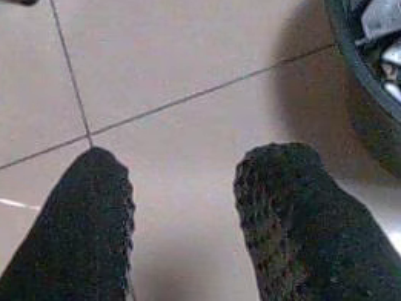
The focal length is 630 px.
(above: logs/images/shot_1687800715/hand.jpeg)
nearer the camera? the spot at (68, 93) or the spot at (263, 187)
the spot at (263, 187)
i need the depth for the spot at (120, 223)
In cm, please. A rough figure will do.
~8 centimetres
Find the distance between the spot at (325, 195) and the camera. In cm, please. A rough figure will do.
~8 centimetres
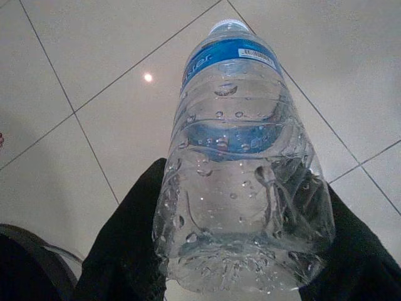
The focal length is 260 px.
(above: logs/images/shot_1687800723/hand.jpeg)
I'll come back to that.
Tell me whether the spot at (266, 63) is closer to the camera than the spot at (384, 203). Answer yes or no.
yes
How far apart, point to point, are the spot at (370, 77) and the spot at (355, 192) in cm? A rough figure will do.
~27 centimetres
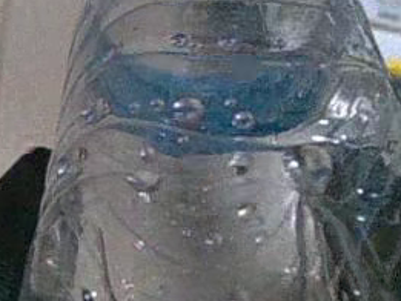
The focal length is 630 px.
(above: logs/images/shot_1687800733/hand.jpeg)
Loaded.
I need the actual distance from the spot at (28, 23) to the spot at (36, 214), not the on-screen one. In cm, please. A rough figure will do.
~63 centimetres
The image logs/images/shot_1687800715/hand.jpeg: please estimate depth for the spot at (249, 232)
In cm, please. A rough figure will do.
~10 centimetres
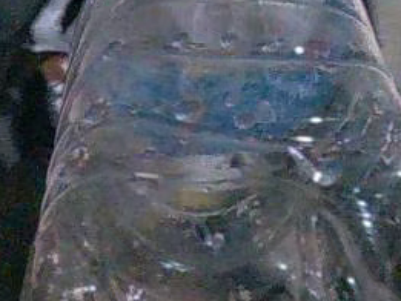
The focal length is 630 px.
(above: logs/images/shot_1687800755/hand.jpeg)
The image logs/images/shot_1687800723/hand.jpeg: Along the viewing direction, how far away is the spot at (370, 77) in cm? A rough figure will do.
~58 centimetres
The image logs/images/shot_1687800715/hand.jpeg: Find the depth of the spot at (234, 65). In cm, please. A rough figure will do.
~66 centimetres
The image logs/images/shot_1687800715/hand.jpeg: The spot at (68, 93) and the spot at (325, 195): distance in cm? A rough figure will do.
~62 centimetres
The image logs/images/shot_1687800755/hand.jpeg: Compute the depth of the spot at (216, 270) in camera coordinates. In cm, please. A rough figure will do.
~7 centimetres
